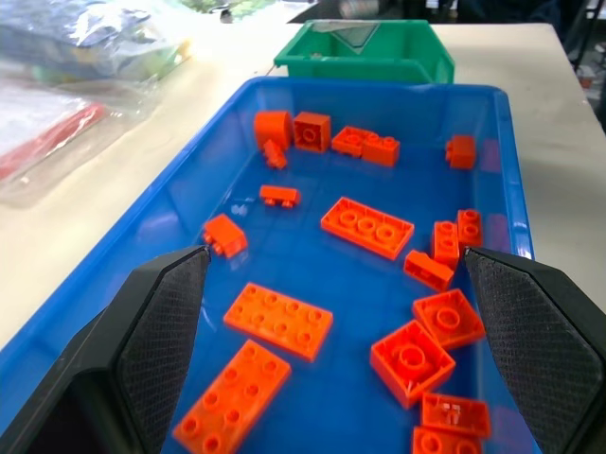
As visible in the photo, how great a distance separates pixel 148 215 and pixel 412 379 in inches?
7.10

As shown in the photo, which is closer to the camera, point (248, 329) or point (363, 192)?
point (248, 329)

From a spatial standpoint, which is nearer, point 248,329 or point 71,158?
point 248,329

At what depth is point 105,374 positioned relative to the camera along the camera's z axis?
0.06 metres

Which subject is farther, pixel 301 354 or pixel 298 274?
pixel 298 274

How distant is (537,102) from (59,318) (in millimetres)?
461

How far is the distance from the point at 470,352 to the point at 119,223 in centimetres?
21.1

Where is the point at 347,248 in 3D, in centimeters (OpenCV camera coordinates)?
(3.1, 1.3, 26.6)

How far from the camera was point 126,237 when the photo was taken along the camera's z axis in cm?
22.1

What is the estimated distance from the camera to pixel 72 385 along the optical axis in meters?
0.06

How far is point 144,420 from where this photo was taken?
0.06 meters

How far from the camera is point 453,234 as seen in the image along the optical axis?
24.6 centimetres

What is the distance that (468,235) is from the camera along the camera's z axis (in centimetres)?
23.8

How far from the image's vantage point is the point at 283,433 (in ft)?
0.60

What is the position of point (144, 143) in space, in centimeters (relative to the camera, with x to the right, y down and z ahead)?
(-18.5, -10.0, 43.3)

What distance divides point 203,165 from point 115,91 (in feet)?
0.93

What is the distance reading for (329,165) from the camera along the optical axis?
0.34 meters
